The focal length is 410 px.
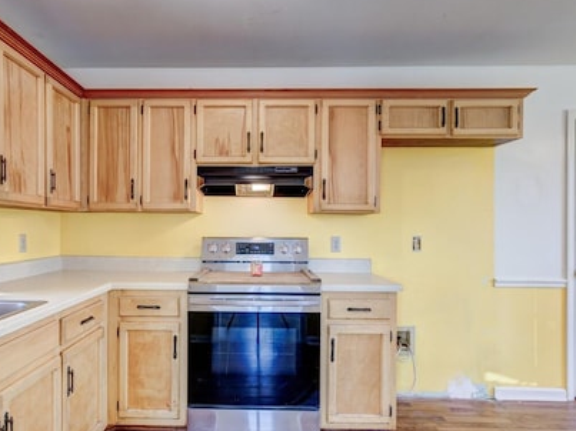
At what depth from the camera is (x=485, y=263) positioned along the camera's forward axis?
10.3ft

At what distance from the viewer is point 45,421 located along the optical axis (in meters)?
1.62

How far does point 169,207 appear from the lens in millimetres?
2701

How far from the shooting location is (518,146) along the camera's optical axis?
3195 mm

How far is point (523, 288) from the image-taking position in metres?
3.14

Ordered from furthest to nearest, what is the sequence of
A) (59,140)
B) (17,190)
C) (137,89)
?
(137,89) > (59,140) > (17,190)

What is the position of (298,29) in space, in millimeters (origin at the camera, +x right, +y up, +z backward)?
(47, 1110, -2516)

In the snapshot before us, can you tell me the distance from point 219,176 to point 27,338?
154cm

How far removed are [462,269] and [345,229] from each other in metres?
0.92

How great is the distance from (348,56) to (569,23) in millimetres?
1277

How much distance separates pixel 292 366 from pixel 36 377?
1344 millimetres

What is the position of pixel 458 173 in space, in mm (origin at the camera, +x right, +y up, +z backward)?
(1244, 303, -3165)

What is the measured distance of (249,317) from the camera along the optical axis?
235 cm

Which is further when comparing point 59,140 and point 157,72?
point 157,72

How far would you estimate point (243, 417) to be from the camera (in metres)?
2.31

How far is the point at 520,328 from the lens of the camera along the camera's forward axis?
314 centimetres

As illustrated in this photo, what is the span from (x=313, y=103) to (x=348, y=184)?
0.59 metres

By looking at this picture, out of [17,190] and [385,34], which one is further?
[385,34]

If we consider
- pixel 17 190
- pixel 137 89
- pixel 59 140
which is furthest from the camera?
pixel 137 89

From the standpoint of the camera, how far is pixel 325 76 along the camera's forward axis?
3146mm

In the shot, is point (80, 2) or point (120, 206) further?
point (120, 206)

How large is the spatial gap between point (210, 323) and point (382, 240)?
1458 millimetres

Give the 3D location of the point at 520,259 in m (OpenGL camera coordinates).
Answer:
(1.70, -0.33, -3.16)
